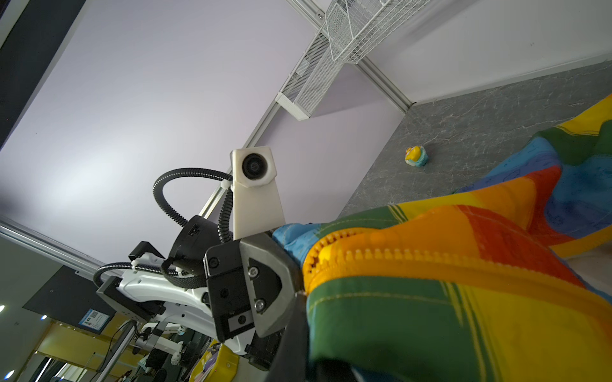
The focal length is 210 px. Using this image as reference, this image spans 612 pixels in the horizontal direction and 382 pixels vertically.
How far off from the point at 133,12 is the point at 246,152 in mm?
750

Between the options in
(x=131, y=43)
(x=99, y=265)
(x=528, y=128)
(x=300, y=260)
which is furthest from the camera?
(x=99, y=265)

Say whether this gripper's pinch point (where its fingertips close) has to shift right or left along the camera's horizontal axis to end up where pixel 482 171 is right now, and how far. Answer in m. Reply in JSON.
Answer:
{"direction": "right", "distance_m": 0.312}

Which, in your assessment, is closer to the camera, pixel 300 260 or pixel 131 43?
pixel 300 260

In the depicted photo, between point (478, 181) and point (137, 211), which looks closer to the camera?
point (478, 181)

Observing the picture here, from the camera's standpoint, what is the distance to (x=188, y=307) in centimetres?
39.6

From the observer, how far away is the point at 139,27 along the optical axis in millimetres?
605

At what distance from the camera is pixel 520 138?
358 mm

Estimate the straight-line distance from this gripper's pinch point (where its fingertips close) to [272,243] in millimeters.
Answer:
53

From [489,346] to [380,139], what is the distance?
772 mm

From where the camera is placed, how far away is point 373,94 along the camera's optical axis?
2.489 ft

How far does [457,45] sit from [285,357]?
25.42 inches

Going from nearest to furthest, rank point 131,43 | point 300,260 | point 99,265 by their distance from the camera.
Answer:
point 300,260 → point 131,43 → point 99,265

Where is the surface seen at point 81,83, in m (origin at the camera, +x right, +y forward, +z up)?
(-0.639, 0.600, 0.263)

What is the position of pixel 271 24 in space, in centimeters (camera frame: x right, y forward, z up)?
(-11.8, 66.4, 46.6)

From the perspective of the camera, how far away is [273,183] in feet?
0.57

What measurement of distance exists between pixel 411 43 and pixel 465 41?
0.13m

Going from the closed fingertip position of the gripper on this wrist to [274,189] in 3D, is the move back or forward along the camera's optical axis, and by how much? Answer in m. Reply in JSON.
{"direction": "forward", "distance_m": 0.079}

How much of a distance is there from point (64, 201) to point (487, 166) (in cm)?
107.4

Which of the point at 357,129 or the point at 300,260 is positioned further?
the point at 357,129

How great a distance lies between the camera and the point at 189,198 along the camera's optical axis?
0.69 m

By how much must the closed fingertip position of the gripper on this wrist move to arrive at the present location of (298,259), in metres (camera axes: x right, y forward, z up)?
(-0.004, 0.015, 0.015)

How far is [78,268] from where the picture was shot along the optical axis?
0.64 m

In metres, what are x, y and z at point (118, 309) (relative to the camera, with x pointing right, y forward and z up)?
(-0.317, 0.355, -0.195)

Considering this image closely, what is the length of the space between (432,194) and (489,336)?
0.44m

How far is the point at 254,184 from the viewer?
167mm

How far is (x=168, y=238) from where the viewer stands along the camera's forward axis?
2.272 ft
